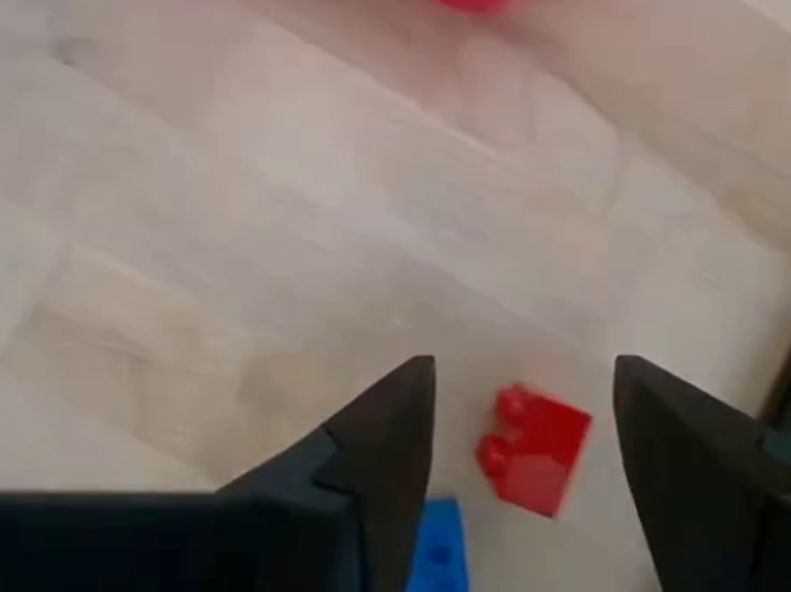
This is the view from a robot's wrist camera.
the red block breadth (m) = 0.03
